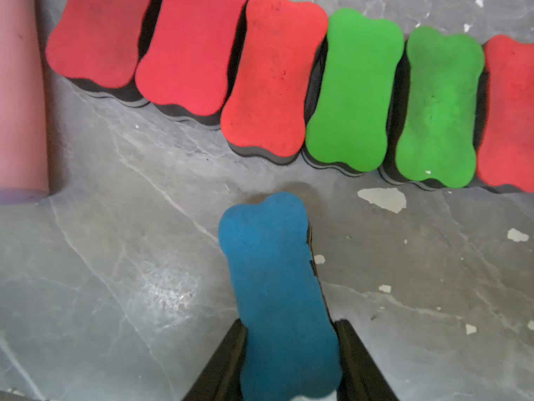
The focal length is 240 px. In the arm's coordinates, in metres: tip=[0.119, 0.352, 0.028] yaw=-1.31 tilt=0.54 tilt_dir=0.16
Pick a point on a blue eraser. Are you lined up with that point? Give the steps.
Blue eraser: at (272, 261)
Where the gripper would land: (289, 332)
Offset right in the image ≈ -0.007 m
Offset up in the image ≈ 0.027 m
Image right, in the arm's axes = (cos(yaw), sin(yaw)) = (cos(-1.31), sin(-1.31)) = (0.258, -0.966)
Image up, in the arm's axes = (-sin(yaw), cos(yaw)) = (0.966, 0.258)
Move = offset right * image right + offset up * image up = -0.007 * (0.258, -0.966) + 0.027 * (0.966, 0.258) = (0.024, 0.014) m
Goal = tip + move = (0.119, 0.352) + (0.024, 0.014) = (0.143, 0.366) m
Length of the move = sqrt(0.024^2 + 0.014^2) = 0.028 m
Lined up (within 0.02 m)? 0.028 >= 0.02, so no
